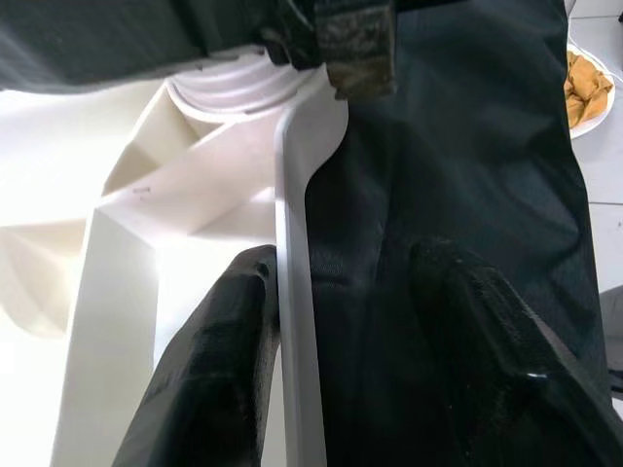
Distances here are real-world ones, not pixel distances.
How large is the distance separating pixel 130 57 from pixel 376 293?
0.250 ft

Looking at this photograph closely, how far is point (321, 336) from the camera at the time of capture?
3.88 inches

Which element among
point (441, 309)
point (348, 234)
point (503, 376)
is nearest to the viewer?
point (503, 376)

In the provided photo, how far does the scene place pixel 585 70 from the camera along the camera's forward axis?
80.5cm

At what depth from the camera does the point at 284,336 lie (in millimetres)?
78

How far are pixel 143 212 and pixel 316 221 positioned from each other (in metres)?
0.048

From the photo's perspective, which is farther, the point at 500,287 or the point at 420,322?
the point at 420,322

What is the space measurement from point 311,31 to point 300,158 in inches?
1.97

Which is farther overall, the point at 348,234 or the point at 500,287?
the point at 348,234

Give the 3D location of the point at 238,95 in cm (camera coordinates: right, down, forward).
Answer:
(-1.7, -3.0, 8.8)

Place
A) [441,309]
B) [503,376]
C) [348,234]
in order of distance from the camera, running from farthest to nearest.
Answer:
[348,234] > [441,309] > [503,376]

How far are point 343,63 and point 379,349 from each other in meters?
0.067

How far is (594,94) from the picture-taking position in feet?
2.609

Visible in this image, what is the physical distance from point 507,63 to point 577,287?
0.082 meters

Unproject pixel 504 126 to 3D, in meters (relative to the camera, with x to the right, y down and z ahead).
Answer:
(0.064, -0.035, 0.131)

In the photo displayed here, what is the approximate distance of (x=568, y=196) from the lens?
120mm

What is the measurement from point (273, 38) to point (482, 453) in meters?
0.075

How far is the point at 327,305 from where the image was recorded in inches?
4.00

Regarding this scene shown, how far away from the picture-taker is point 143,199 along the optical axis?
0.104m

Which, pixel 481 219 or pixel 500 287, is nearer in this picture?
pixel 500 287

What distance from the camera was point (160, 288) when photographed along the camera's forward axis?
123 millimetres

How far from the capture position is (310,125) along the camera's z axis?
0.351 ft

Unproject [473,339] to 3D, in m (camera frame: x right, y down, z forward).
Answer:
(0.026, 0.018, 0.065)
